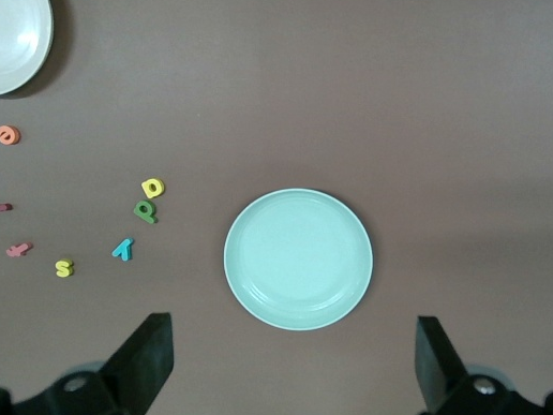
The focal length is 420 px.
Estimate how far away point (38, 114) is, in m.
0.561
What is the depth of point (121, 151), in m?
0.563
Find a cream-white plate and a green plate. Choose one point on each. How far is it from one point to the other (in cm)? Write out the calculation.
Cream-white plate: pixel (6, 13), depth ≈ 53.5 cm
Green plate: pixel (299, 260), depth ≈ 57.2 cm
Offset in the image plane ≈ 50.0 cm
Depth offset = 57.2 - 53.5 = 3.7 cm
Distance = √(offset in the image plane² + depth offset²) = √(50.0² + 3.7²) = 50.1 cm
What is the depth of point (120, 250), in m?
0.577
